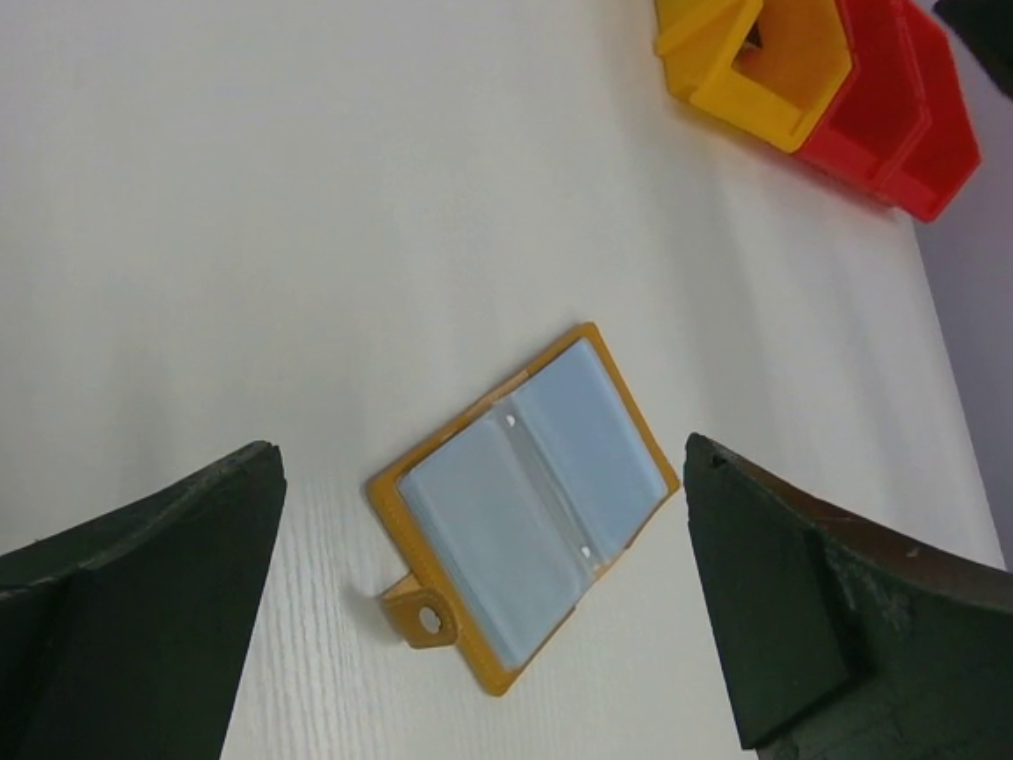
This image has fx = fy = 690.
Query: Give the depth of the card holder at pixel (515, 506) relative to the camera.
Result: Maybe 299 millimeters.
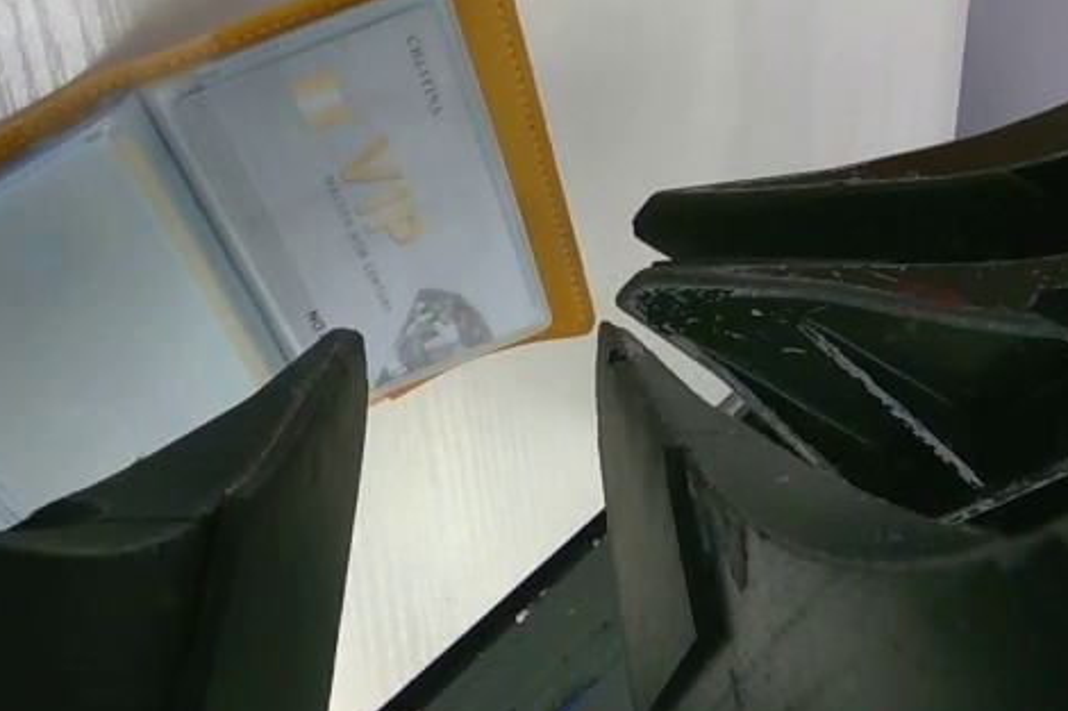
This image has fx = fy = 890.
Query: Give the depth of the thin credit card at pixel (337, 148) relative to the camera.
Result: Maybe 187 millimeters.
